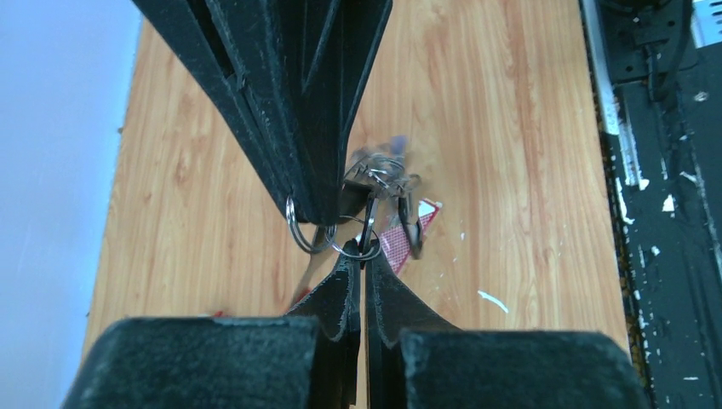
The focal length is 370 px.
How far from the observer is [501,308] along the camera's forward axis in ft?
1.181

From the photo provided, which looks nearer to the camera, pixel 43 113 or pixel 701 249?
pixel 701 249

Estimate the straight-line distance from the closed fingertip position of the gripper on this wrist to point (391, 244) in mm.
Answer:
246

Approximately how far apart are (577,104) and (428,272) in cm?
23.3

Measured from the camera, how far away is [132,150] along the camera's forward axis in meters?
0.614

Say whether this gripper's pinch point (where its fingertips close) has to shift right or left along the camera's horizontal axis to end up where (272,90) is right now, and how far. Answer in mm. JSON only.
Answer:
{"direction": "left", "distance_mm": 21}

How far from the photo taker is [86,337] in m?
0.554

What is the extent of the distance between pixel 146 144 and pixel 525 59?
1.902ft

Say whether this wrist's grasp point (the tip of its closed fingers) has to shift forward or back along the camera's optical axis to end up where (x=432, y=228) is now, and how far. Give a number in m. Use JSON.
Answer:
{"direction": "forward", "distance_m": 0.253}

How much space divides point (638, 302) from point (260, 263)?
406mm

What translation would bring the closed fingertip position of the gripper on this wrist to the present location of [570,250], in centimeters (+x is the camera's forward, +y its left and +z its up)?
(20.0, -19.6, -2.3)

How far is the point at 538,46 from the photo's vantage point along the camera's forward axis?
1.331ft

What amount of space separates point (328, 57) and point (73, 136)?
2.187 feet

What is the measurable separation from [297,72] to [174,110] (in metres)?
0.600

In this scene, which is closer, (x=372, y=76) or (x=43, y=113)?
(x=372, y=76)

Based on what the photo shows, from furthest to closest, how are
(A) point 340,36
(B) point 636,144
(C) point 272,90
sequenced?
(B) point 636,144, (A) point 340,36, (C) point 272,90

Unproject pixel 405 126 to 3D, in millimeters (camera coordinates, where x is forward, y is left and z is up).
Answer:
(442, -46, 98)

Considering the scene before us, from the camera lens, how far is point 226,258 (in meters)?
0.493

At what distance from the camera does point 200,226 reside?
52.2 centimetres

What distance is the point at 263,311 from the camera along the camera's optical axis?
0.454m

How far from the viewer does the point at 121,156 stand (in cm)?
62.0

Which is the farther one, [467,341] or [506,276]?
[506,276]

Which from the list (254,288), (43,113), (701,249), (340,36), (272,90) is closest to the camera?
(272,90)

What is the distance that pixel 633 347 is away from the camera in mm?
323

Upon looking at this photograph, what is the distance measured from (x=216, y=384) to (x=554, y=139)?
0.413m

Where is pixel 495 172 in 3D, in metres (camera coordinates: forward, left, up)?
(0.392, -0.136, 0.038)

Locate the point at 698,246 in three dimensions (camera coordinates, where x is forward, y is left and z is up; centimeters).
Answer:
(31.4, -28.6, -3.3)
